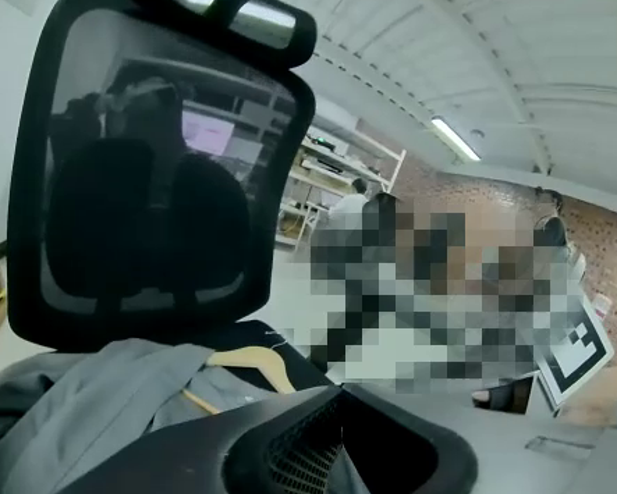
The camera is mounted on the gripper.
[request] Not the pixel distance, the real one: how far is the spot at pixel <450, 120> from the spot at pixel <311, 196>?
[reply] 258.7 centimetres
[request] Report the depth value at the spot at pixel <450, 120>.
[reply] 272.4 centimetres
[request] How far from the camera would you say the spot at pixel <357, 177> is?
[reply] 315.6 centimetres
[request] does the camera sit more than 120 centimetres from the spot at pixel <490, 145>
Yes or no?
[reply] yes
